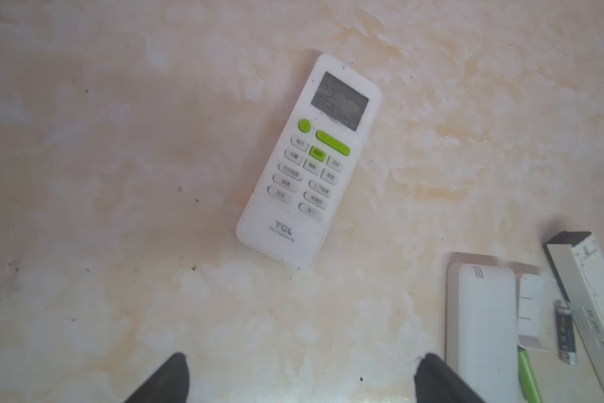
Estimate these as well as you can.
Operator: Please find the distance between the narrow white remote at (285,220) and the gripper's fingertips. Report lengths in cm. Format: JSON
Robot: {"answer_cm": 10.0}
